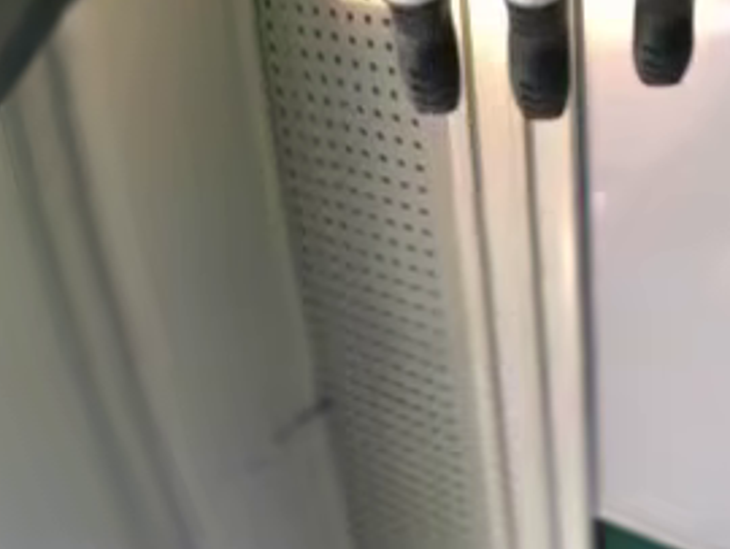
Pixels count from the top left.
<question>Let me know the depth of the point at [420, 266].</question>
<answer>Around 91.0 cm.</answer>
<question>I'd like the distance from the camera to the point at [712, 398].</question>
<answer>78.5 cm or so.</answer>
<question>The point at [574, 447] closer than the point at [725, 239]? (Y/N)</question>
<answer>N.</answer>
<question>Estimate the camera's range to the point at [1, 482].</question>
<answer>I'd estimate 79.3 cm.</answer>
